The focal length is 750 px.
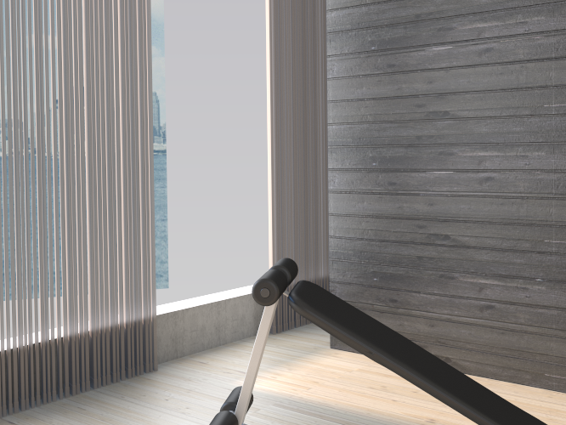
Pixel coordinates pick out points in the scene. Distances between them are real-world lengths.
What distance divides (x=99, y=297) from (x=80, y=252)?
10.6 inches

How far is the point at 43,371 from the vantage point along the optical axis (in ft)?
11.1

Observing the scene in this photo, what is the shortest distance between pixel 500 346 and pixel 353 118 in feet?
4.58

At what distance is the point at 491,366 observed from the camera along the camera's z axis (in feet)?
12.1

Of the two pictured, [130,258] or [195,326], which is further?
[195,326]

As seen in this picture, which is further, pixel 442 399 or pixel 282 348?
pixel 282 348

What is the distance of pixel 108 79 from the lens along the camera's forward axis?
3583mm

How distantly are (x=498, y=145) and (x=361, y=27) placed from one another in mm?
1004

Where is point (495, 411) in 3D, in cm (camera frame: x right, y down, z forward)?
(63, 59, 225)

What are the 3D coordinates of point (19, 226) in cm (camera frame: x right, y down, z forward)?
(-114, 6, 326)

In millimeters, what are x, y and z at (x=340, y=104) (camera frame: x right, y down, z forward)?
(317, -594, 4137)

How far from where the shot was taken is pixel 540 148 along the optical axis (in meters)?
3.45

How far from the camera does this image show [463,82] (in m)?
3.67

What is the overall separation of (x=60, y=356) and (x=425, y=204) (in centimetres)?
191

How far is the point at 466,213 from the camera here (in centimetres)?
371

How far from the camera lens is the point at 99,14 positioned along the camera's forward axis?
356 cm

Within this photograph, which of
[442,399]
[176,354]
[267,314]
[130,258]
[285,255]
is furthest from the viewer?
[285,255]

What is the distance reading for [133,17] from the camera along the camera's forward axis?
146 inches

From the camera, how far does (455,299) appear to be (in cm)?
379

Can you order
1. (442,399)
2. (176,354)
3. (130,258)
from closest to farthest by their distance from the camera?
(442,399)
(130,258)
(176,354)

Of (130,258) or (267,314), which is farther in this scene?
(130,258)

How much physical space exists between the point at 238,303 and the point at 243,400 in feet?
6.81

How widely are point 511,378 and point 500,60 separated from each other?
1.51 m
